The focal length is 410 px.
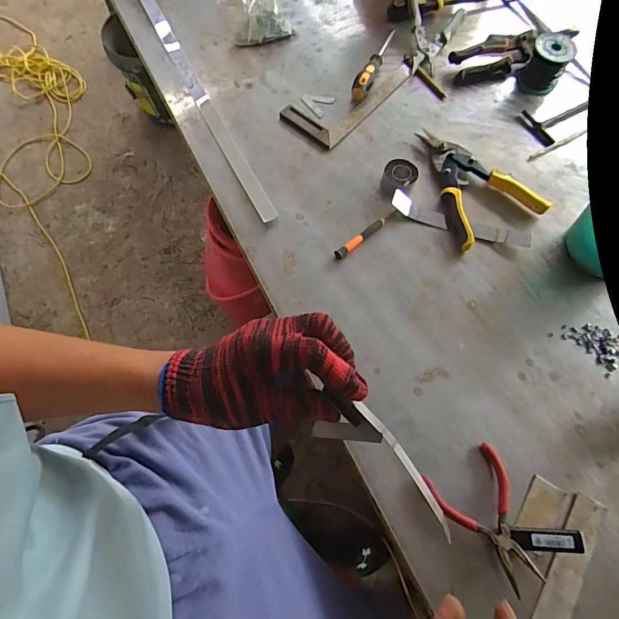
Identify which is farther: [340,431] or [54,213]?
[54,213]

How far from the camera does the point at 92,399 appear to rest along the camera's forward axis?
32.5 cm

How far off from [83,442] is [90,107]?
1749mm

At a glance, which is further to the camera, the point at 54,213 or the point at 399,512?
the point at 54,213

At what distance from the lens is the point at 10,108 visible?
5.527ft

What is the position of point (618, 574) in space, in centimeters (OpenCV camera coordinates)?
(35.6, 30.5, 47.2)

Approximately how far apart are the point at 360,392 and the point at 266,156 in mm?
507

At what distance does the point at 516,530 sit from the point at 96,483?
45.4 centimetres

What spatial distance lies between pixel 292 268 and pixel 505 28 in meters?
0.71

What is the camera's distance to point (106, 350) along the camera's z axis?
34.5 cm

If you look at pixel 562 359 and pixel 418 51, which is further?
pixel 418 51

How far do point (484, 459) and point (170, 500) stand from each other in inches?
14.73

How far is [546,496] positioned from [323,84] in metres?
0.74

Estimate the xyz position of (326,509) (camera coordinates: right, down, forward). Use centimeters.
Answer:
(4.8, 57.3, 117.5)

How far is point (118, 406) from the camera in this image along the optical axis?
0.34m

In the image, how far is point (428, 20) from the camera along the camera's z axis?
2.712 ft

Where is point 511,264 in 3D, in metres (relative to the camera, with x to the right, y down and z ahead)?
(0.305, -0.068, 0.621)

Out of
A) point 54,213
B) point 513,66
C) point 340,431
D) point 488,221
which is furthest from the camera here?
point 54,213

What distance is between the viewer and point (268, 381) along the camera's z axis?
0.981 ft

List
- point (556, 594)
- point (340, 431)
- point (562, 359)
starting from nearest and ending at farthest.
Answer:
point (340, 431) < point (556, 594) < point (562, 359)

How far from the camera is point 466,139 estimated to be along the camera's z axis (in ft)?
2.32

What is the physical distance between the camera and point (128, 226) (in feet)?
4.92

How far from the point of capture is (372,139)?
0.70 metres
